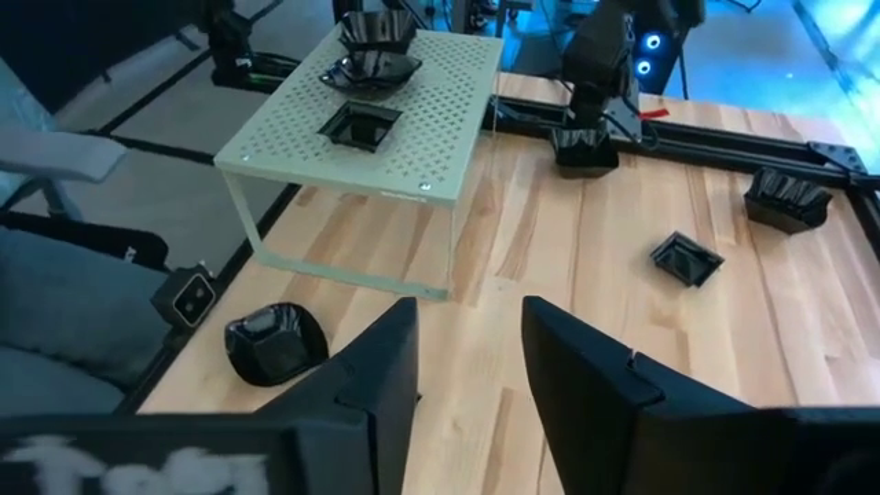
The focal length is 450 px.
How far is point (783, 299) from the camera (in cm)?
49.2
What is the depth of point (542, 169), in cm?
64.1
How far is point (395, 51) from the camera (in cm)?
51.8
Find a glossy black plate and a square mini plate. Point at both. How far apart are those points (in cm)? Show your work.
Glossy black plate: pixel (374, 29), depth ≈ 52.5 cm
Square mini plate: pixel (359, 124), depth ≈ 43.0 cm
Offset across the image ≈ 13.8 cm
Depth offset = 52.5 - 43.0 = 9.5 cm
Distance = √(offset across the image² + depth offset²) = √(13.8² + 9.5²) = 16.8 cm
